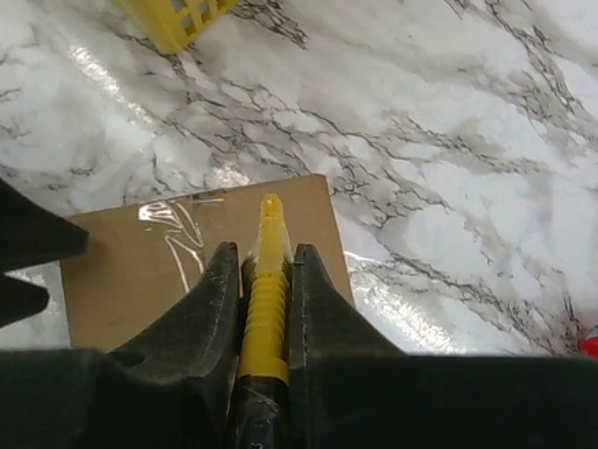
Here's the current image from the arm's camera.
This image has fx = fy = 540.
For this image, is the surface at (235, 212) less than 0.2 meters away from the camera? No.
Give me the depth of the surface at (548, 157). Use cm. About 39.2 centimeters.
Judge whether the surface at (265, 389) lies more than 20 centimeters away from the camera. No.
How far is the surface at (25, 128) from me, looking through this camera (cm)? About 36.9 centimeters.
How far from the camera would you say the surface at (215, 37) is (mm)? About 382 millimeters.
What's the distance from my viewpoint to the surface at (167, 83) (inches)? About 14.9 inches.
